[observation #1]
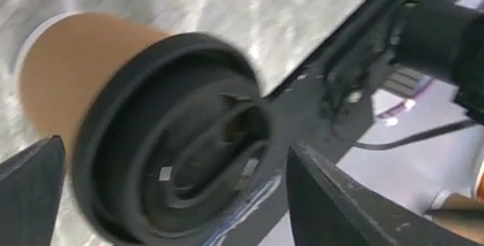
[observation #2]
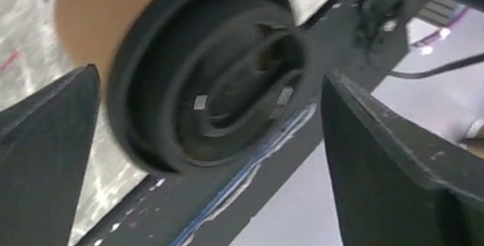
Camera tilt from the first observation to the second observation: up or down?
down
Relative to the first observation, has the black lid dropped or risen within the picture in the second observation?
risen
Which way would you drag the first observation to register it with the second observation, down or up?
up
